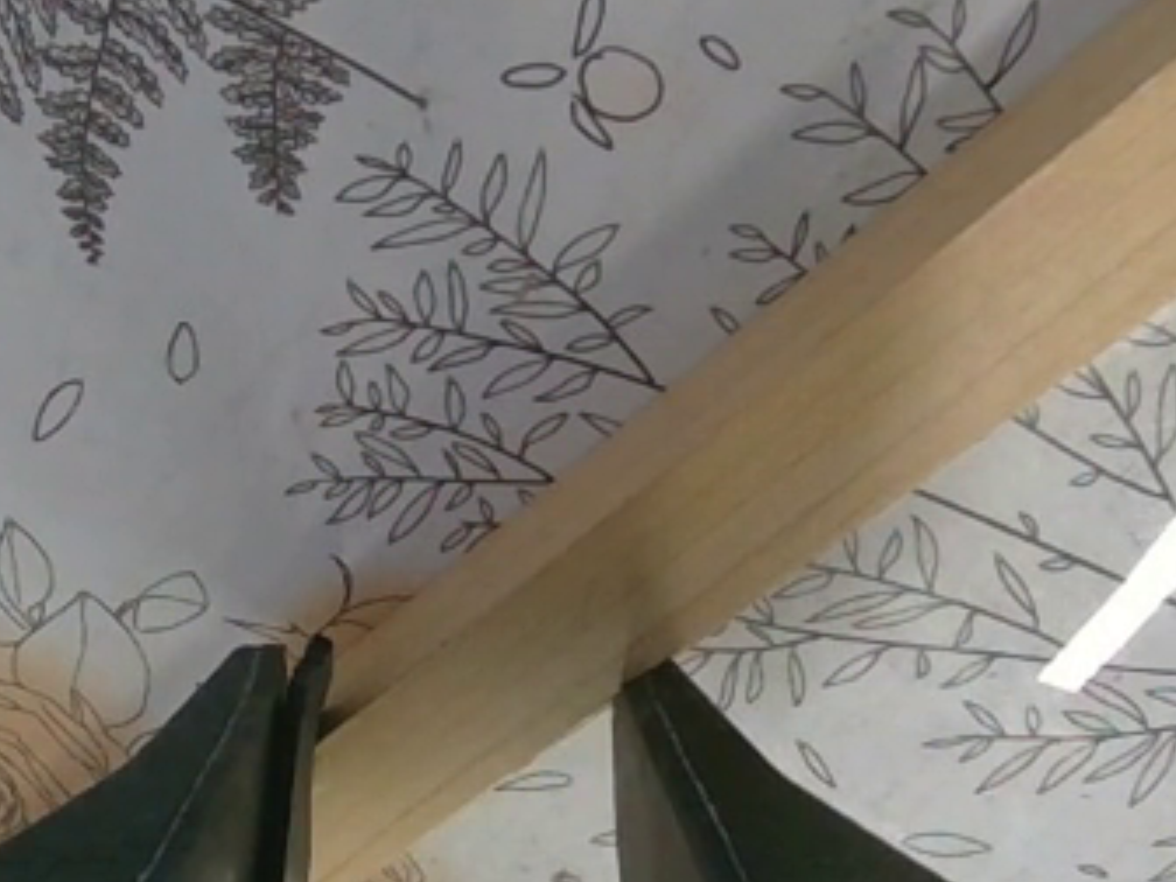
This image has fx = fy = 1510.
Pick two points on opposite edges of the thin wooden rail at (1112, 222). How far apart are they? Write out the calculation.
Real size ~ 1.9 cm
Edges: (1026, 102), (1167, 298)
Apparent size = sqrt((1167 - 1026)**2 + (298 - 102)**2) = 241 px
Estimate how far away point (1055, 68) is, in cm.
12.3
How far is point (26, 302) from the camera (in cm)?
14.4
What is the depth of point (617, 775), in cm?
15.5
